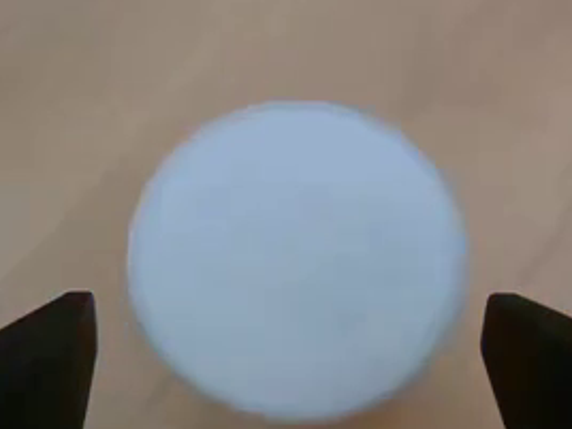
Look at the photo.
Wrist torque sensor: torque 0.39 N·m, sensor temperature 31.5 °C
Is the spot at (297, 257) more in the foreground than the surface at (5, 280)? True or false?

true

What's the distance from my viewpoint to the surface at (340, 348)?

The surface at (340, 348) has a depth from the camera of 0.090 m.

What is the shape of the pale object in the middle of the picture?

Round, like a disc

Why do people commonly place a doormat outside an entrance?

People place a doormat there so that visitors can wipe dirt from their shoes before entering.

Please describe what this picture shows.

The picture shows a round, pale blue-white object on a light brown surface, with the dark fingers of a gripper on either side.

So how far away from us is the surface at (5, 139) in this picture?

The depth of the surface at (5, 139) is 0.175 m.

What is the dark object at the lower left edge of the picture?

A gripper finger

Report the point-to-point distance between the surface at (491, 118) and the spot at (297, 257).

The surface at (491, 118) and the spot at (297, 257) sit about 0.097 m from each other.

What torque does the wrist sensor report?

The wrist sensor reports a torque of 0.39 N·m.

